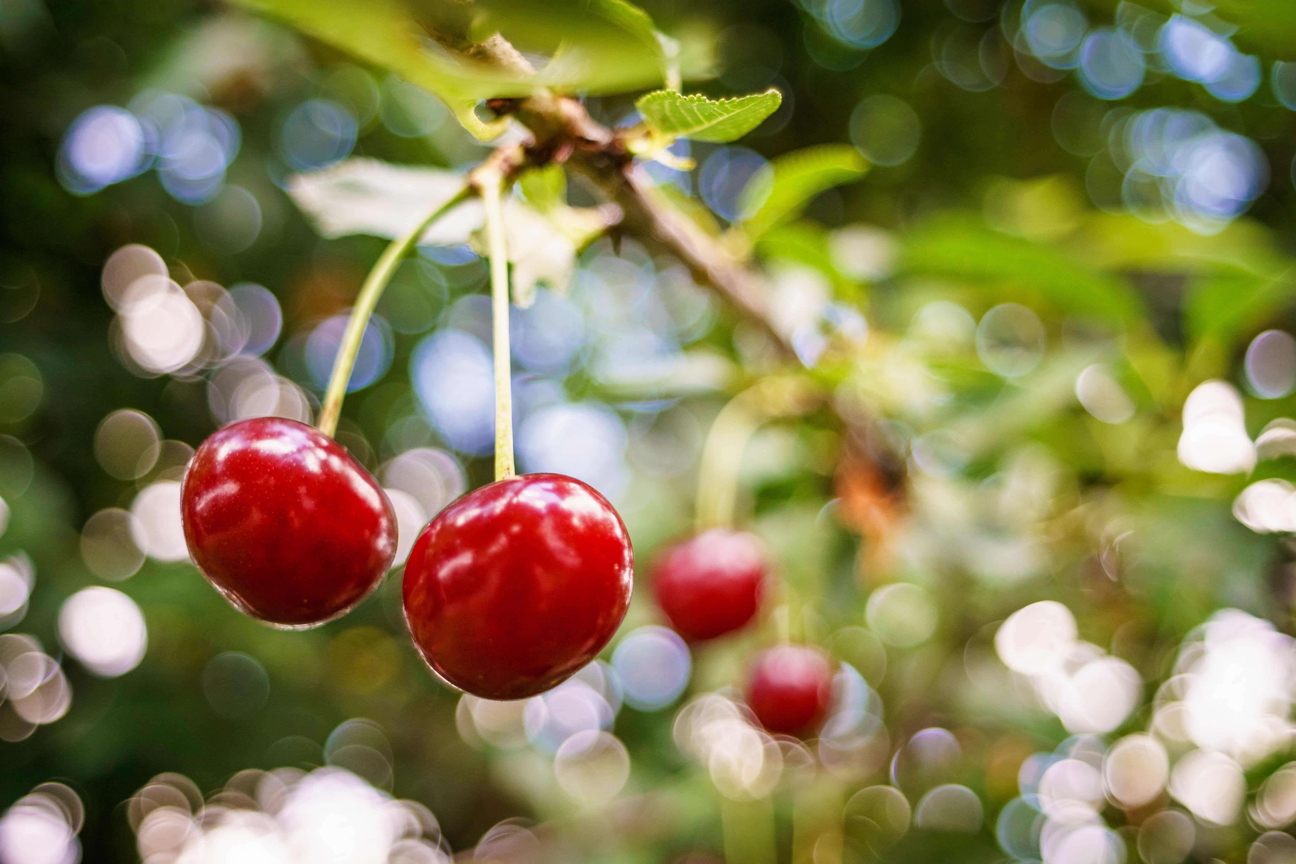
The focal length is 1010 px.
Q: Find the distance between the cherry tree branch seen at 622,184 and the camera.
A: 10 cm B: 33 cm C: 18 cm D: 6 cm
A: A: 10 cm
